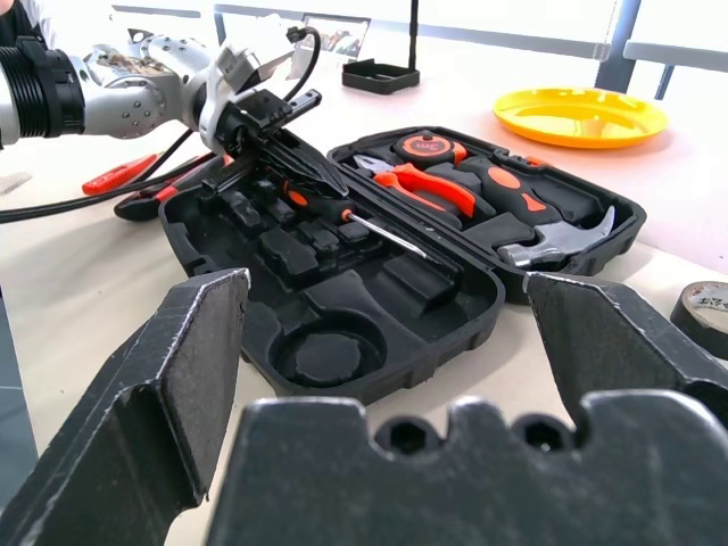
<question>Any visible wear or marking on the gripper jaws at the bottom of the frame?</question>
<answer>Yes, the black jaws have scuffed, whitish worn edges.</answer>
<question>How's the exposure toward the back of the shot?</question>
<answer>It's very bright back there, with the background looking washed out.</answer>
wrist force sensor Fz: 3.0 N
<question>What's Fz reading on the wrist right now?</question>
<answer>3.0 N</answer>
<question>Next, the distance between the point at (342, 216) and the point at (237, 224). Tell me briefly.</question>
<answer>Roughly 8.0 cm in a straight line.</answer>
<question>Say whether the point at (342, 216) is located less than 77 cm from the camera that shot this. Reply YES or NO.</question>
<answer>YES</answer>
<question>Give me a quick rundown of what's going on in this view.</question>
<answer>An open black toolkit case sits on a pale table, with pliers, a hammer and a tape measure in its far half. Another robot arm reaches in from the left with its gripper over the near half. A yellow plate and a roll of tape are also on the table.</answer>
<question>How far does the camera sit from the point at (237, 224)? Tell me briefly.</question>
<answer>Looks like 33.9 cm.</answer>
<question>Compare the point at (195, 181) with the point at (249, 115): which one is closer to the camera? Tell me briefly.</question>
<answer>I'd say the point at (249, 115).</answer>
